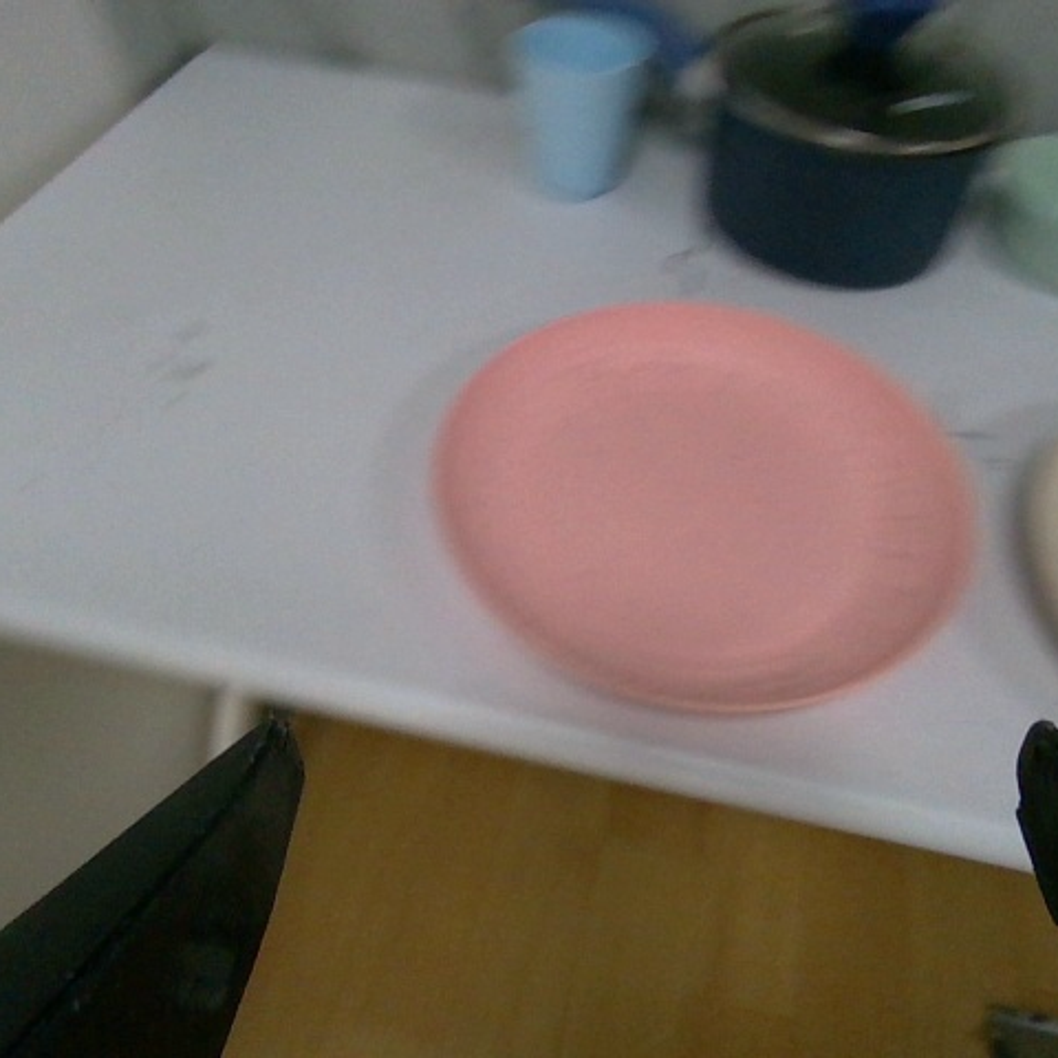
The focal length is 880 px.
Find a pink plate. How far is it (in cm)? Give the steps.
Position in the image: (695, 497)
Endpoints: (439, 506), (973, 506)
Span in pixels = 973 - 439 = 534 px
True span: about 23.1 cm
Depth = focal length * true span / span in pixels = 880 * 23.1 / 534 = 38.1 cm
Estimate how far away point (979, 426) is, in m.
0.47
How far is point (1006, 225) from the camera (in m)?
0.55
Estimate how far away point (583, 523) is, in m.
0.40
